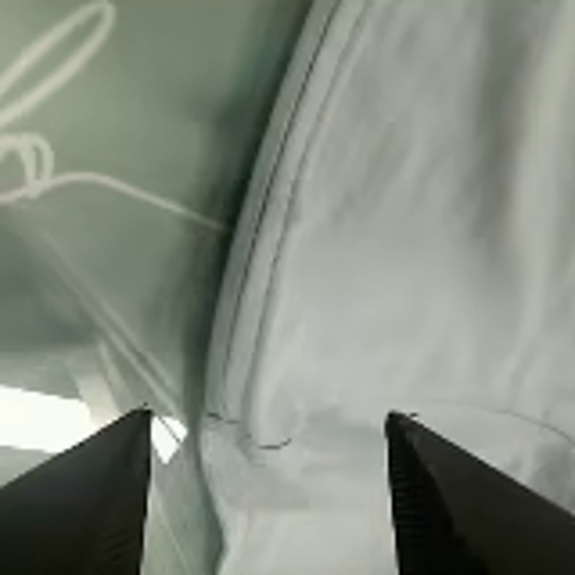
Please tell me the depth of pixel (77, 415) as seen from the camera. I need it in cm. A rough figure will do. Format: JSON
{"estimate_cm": 19}
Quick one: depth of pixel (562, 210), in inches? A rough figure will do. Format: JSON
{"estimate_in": 10}
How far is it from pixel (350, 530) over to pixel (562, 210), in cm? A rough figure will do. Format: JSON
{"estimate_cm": 13}
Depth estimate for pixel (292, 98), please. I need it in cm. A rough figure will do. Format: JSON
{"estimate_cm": 18}
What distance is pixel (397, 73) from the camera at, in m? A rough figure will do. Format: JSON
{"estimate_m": 0.19}
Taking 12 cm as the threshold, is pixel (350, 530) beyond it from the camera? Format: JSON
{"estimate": true}
